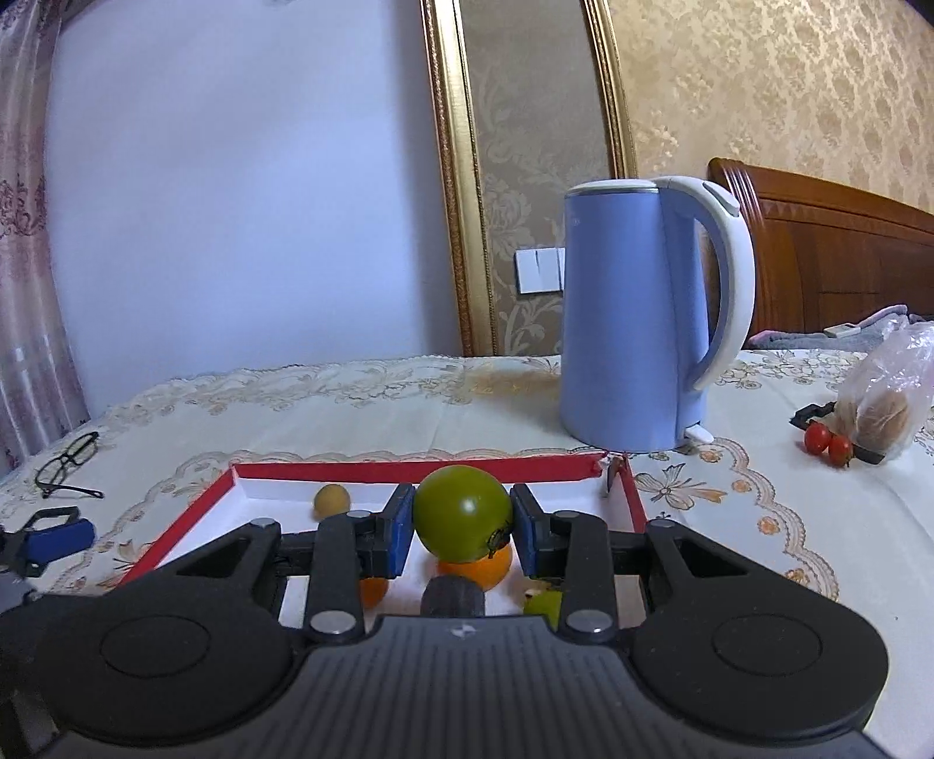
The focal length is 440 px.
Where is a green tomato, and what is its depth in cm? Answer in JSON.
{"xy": [462, 512], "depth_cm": 12.0}
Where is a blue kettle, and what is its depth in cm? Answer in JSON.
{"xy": [640, 359], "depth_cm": 33.7}
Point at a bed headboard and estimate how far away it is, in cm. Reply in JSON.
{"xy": [805, 275], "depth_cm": 81.0}
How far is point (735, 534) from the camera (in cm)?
24.0
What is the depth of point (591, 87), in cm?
73.7
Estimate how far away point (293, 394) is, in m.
0.604
